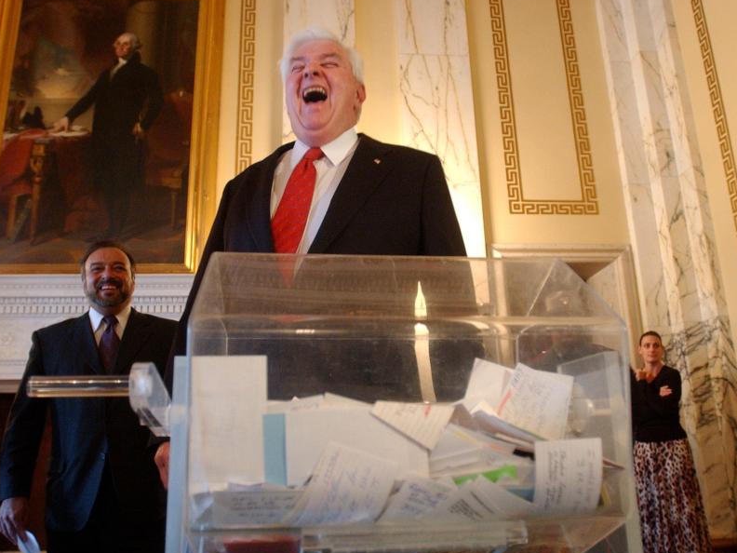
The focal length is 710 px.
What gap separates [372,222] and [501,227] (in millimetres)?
4096

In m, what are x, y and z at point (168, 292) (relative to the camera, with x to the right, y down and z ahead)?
(-1.40, 0.11, 4.96)

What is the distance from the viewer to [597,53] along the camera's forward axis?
5.92 meters

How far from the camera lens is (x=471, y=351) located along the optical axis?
85cm

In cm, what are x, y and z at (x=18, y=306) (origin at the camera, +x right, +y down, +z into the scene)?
(-241, 21, 489)

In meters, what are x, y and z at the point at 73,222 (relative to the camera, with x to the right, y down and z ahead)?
(-2.16, -0.39, 5.20)

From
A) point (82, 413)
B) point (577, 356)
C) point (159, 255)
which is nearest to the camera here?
point (577, 356)

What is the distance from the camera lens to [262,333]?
792mm

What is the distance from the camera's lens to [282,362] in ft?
2.54

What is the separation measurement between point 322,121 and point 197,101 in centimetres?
432

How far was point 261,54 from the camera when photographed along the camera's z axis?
565 centimetres

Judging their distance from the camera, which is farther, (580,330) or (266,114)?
(266,114)

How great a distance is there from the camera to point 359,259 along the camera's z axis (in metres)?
0.94

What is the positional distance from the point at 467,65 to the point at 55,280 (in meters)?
3.46

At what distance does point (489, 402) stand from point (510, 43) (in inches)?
219

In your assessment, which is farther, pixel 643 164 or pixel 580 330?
pixel 643 164

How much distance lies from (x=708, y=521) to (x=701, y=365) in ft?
3.32

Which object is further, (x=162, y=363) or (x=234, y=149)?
(x=234, y=149)

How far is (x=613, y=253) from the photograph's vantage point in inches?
211

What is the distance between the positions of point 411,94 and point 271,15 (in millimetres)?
1368

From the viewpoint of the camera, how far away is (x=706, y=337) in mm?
4827

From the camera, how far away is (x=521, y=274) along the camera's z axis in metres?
0.97

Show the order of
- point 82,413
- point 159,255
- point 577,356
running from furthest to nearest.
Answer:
point 159,255 > point 82,413 > point 577,356
